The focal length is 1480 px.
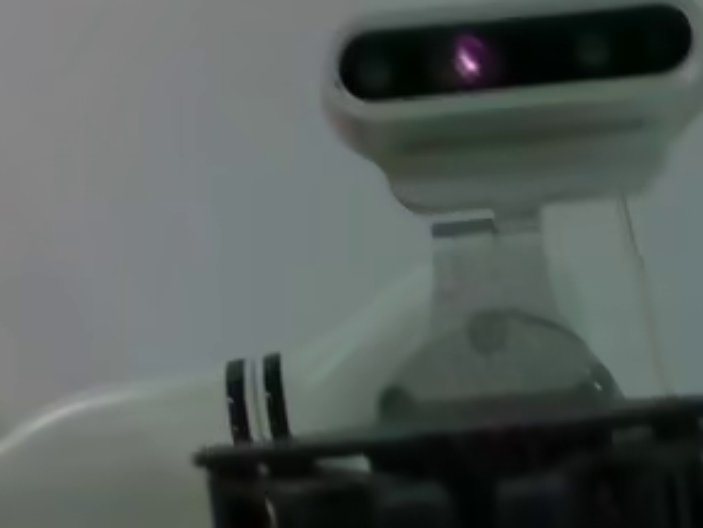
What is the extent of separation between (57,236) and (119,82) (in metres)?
0.089

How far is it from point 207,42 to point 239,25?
1.9 centimetres

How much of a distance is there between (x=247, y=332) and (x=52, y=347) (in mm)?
105

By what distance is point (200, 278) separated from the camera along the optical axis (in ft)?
2.695

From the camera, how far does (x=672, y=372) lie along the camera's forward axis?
0.799 meters

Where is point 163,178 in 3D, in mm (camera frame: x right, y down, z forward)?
(-99, -45, 818)

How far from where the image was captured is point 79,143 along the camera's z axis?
821 millimetres

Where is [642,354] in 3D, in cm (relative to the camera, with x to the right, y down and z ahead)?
(15.8, 4.9, 80.0)

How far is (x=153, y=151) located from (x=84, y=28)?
0.071 meters

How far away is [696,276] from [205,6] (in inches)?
11.62

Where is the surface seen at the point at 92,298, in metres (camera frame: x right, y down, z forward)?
(-0.138, 0.019, 0.829)

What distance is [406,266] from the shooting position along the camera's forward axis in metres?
0.805

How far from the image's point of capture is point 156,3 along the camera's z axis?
0.808 meters

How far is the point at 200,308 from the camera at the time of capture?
32.40 inches

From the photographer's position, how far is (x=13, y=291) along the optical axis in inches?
32.83

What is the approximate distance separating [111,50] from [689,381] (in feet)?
1.160

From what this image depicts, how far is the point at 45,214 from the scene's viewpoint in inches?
32.59

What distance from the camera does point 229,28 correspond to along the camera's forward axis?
0.805 metres
